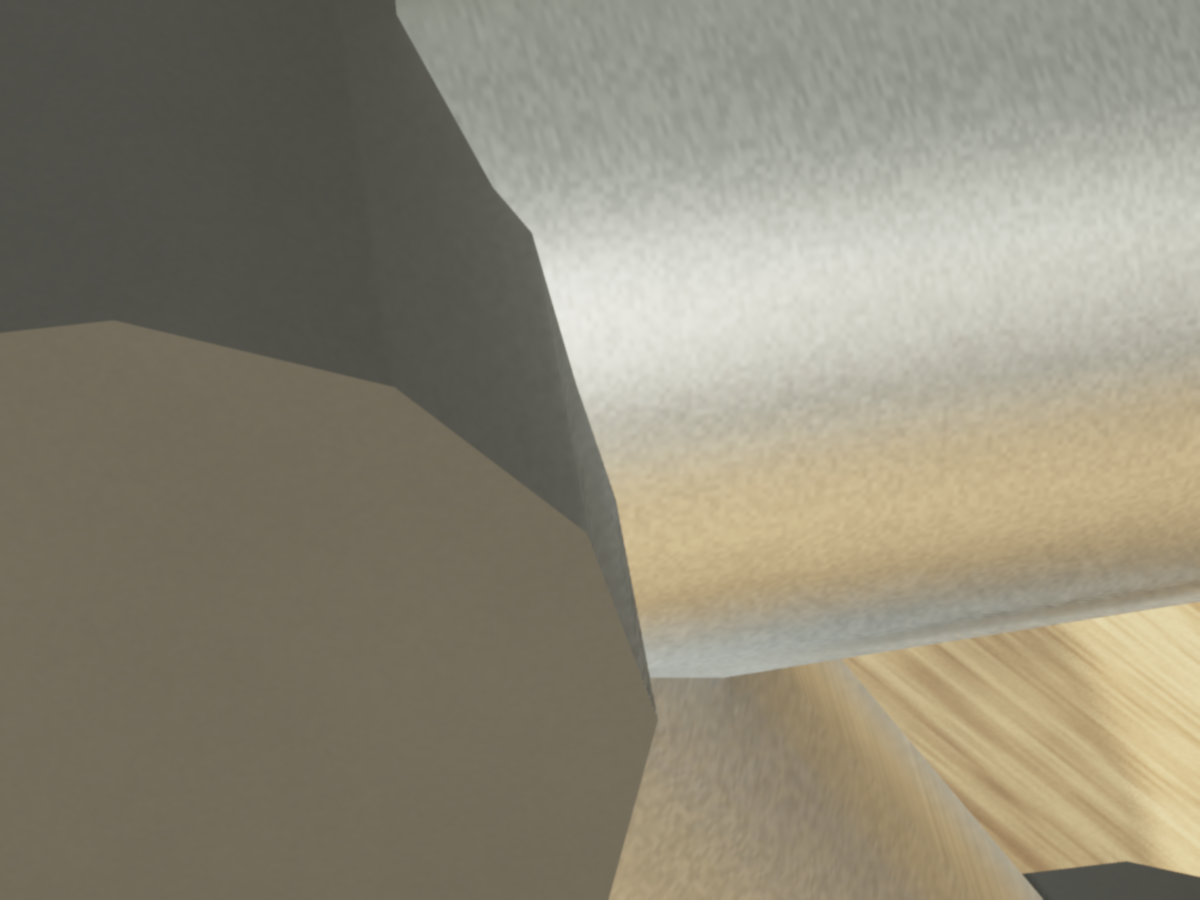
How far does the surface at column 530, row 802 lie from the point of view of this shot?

roughly 40.0 cm

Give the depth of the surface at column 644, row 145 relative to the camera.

roughly 41.1 cm

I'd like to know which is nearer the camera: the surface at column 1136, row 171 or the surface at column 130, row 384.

the surface at column 130, row 384

